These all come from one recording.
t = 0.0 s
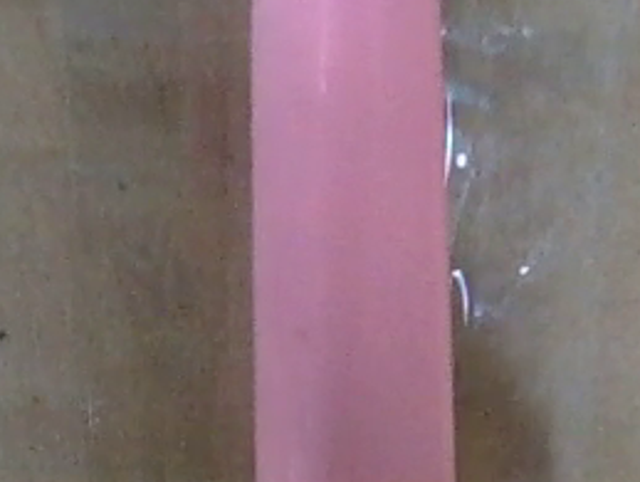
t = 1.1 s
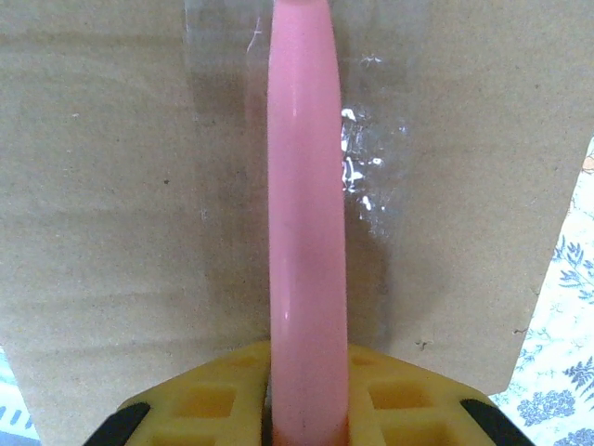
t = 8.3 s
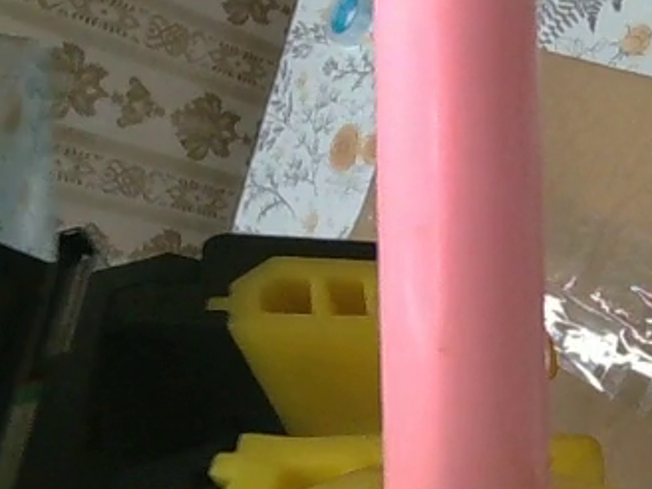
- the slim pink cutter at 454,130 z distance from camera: 58 millimetres
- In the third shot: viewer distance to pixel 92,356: 140 millimetres
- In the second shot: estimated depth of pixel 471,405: 61 millimetres
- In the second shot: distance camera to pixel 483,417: 58 millimetres
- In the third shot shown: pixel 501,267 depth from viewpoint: 58 millimetres
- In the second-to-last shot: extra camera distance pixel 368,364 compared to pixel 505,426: 20 millimetres
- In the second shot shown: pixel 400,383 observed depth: 68 millimetres
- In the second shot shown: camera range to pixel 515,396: 367 millimetres
